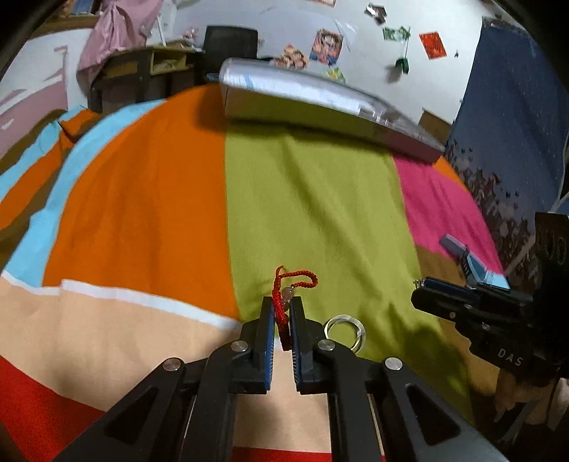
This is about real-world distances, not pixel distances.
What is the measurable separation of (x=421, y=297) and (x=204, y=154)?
22.2 centimetres

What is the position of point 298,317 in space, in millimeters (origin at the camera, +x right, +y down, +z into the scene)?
(8, 31, 92)

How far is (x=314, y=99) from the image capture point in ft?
0.928

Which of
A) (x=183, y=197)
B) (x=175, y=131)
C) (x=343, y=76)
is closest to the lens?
(x=183, y=197)

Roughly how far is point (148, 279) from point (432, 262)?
0.934ft

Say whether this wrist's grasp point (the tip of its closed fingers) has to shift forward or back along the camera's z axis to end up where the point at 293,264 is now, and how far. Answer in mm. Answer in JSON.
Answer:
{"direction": "forward", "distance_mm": 35}

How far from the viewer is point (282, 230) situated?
0.571 ft

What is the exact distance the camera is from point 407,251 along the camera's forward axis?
0.212 m

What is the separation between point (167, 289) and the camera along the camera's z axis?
12.3cm

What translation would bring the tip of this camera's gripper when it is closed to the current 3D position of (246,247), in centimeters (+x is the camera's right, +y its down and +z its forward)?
(-2.5, -3.5, 3.0)

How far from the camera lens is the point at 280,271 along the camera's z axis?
0.524 ft

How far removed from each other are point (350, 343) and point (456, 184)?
37.6 cm

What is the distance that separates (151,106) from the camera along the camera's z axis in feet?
1.322

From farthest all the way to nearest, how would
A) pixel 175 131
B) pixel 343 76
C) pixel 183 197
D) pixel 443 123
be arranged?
pixel 343 76
pixel 443 123
pixel 175 131
pixel 183 197

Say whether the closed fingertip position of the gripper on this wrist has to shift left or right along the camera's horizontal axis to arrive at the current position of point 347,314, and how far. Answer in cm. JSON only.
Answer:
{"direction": "right", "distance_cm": 5.2}

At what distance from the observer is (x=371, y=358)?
0.141 m

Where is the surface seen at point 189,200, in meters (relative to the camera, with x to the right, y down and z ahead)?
(-0.072, -0.037, 0.159)

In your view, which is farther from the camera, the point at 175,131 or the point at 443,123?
the point at 443,123

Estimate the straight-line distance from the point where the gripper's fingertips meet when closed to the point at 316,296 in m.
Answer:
0.040

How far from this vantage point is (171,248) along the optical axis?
0.138 m

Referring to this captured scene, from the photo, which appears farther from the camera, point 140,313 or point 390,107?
point 390,107

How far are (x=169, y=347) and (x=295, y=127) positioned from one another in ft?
0.765

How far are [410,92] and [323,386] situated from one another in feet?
8.616

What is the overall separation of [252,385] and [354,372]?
34mm

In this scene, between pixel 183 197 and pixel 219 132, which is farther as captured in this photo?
pixel 219 132

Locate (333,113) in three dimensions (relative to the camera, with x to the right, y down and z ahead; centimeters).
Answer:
(5.6, -14.2, 19.6)

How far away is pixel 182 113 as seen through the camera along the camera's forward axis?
0.646 feet
